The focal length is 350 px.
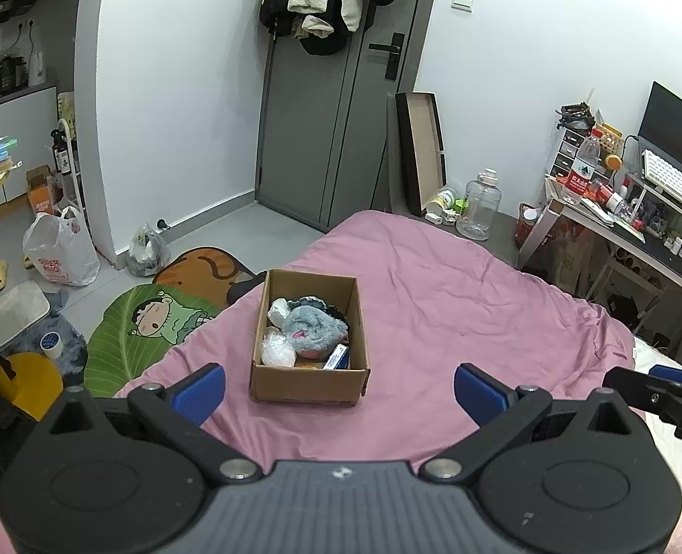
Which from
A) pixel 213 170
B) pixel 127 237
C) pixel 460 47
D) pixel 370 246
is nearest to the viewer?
pixel 370 246

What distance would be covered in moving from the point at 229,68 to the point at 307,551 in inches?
66.88

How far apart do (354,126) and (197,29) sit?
820mm

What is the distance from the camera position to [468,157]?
50.44 inches

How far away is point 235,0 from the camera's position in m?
1.112

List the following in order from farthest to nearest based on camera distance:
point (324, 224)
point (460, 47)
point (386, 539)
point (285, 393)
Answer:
point (324, 224) → point (460, 47) → point (285, 393) → point (386, 539)

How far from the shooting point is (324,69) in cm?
139.4

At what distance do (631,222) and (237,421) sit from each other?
1162 mm

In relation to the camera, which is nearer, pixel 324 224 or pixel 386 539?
pixel 386 539

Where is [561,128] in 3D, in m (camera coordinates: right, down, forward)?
(0.770, -0.523, 0.968)

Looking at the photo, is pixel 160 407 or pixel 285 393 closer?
pixel 160 407

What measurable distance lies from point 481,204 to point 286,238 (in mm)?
993

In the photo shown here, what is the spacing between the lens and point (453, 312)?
2.291ft

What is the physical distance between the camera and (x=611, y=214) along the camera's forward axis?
0.833 m

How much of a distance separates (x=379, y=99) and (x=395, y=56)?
208 mm

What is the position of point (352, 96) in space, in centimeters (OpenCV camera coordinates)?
(5.2, -79.2, 139.9)

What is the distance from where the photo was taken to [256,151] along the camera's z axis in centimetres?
178.5

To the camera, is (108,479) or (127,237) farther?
(127,237)

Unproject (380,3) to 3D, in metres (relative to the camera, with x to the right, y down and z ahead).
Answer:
(0.155, -1.089, 1.078)

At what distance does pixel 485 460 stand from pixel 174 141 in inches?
61.56

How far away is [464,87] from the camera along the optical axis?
3.779 feet

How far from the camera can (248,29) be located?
127.5 cm

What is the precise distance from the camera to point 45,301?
3.375 feet
